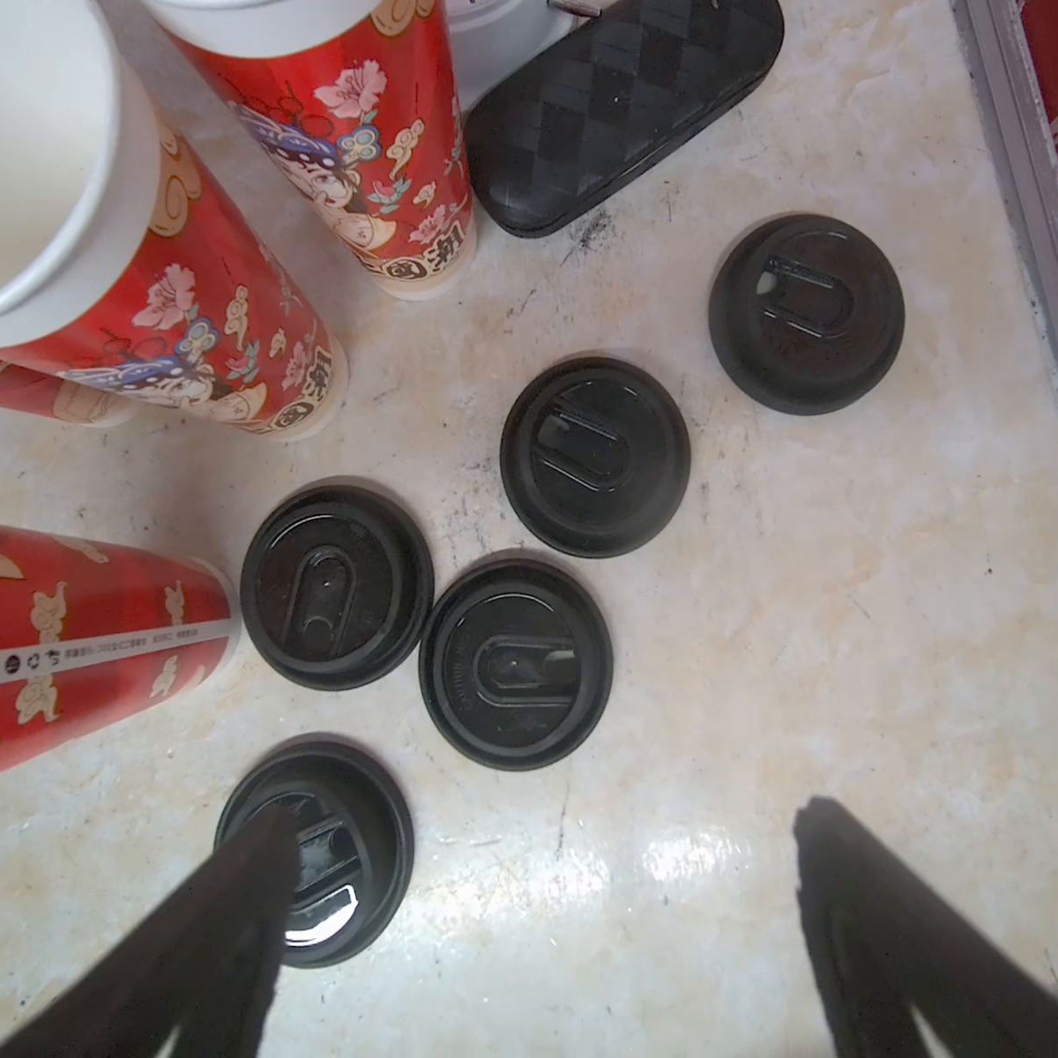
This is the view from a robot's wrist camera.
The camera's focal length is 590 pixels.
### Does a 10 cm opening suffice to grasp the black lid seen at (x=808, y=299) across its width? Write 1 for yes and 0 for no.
1

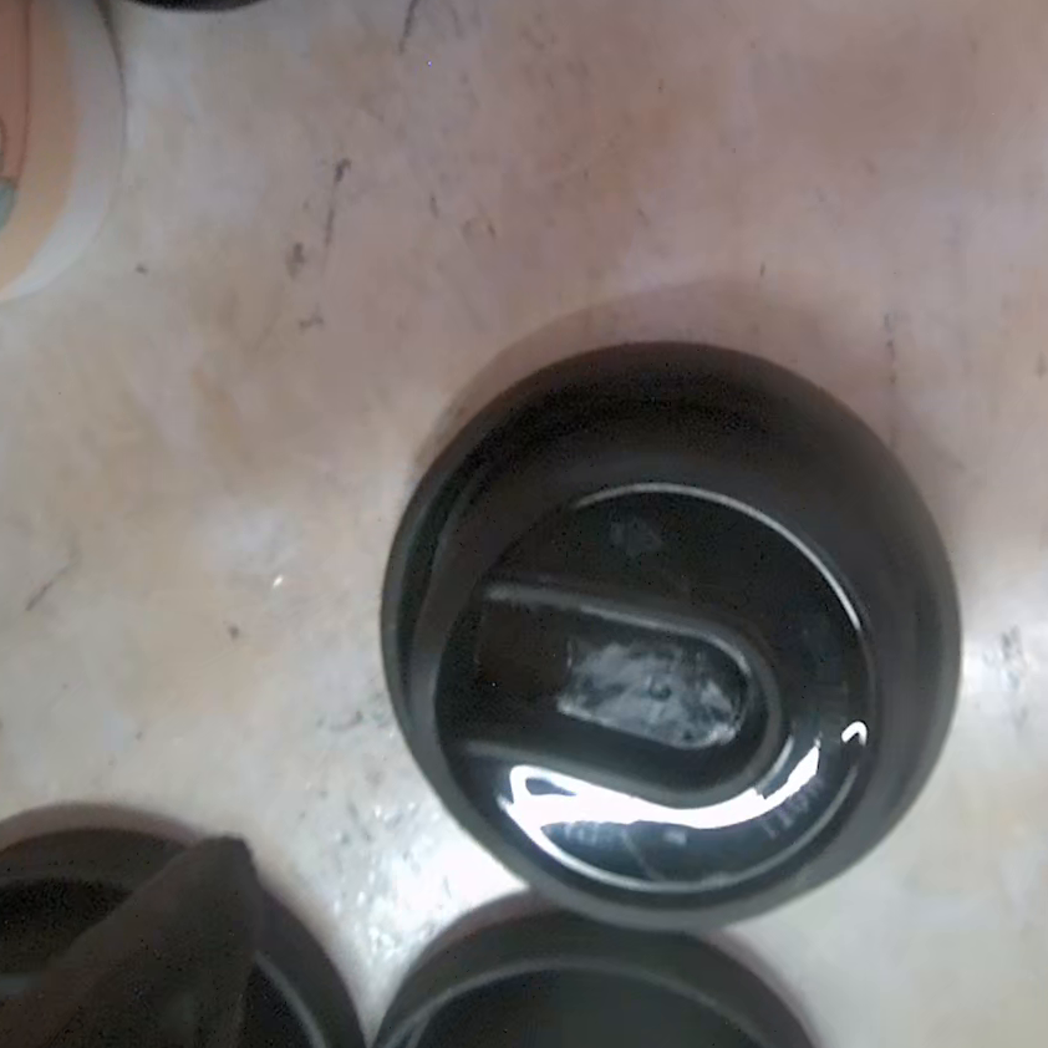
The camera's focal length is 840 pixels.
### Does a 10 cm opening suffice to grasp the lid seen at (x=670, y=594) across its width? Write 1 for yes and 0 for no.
1

